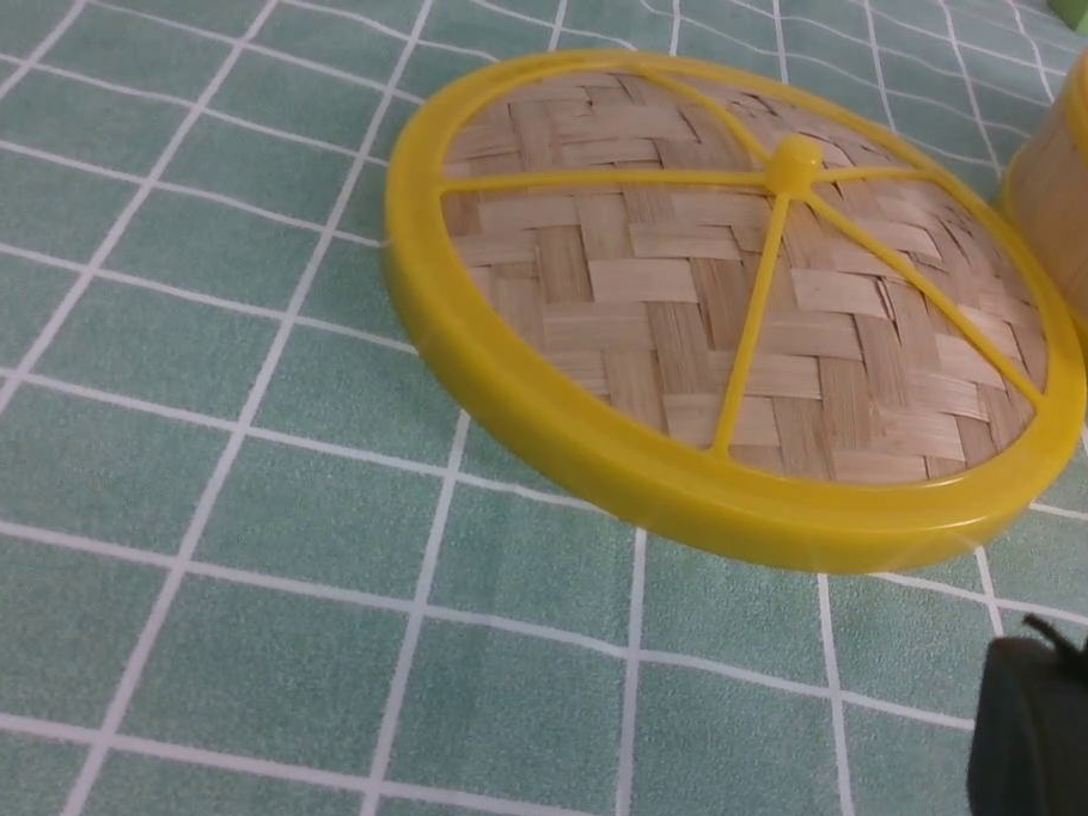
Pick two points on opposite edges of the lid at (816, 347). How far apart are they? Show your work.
Actual size ~ 20.9 cm
Endpoints: (388, 176), (1074, 450)
Size in the image = sqrt((1074 - 388)**2 + (450 - 176)**2) = 739 px
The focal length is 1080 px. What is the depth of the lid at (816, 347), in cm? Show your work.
Depth = focal length * actual size / size in the image = 1080 * 20.9 / 739 = 30.5 cm
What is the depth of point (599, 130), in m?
0.327
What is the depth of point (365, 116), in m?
0.343
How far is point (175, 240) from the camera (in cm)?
28.1
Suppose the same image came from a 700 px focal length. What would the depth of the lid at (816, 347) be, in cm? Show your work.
Depth = focal length * actual size / size in the image = 700 * 20.9 / 739 = 19.8 cm
